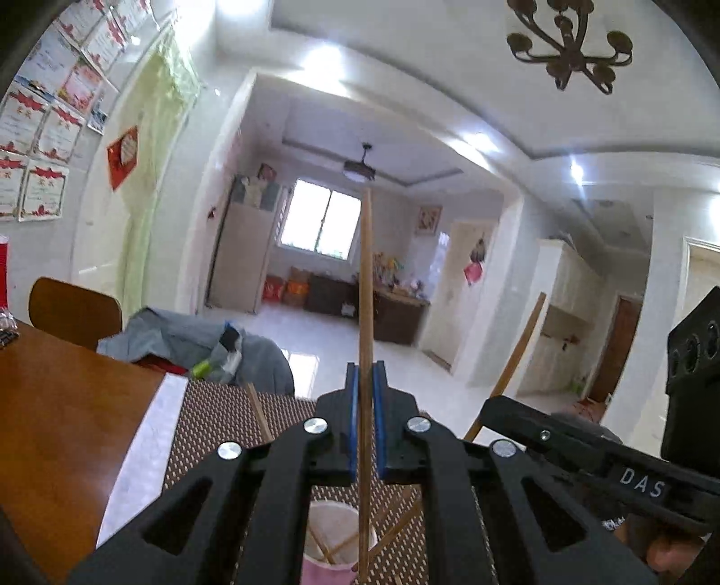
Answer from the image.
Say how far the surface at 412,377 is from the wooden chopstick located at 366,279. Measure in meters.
Approx. 2.90 m.
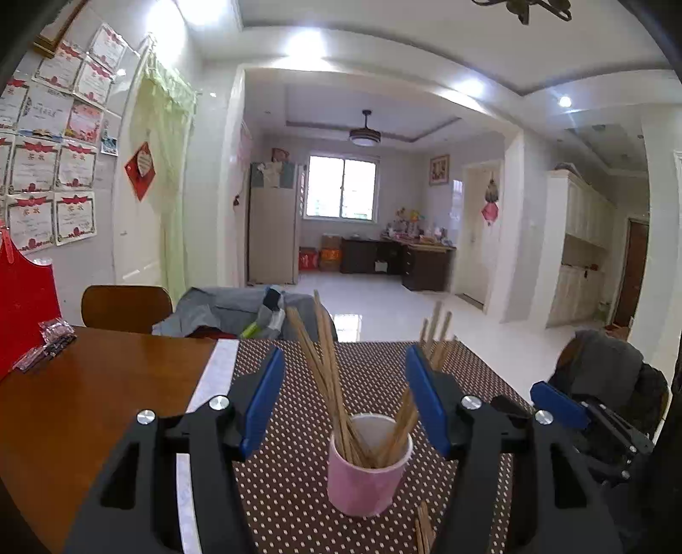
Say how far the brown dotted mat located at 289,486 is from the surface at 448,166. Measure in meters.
Approx. 4.69 m.
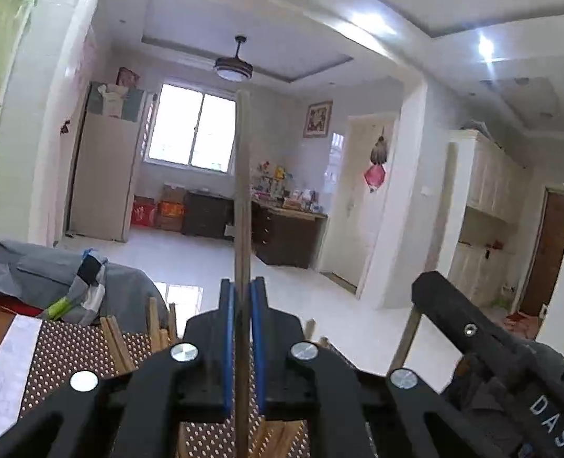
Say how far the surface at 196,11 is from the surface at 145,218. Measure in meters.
Approx. 2.85 m.
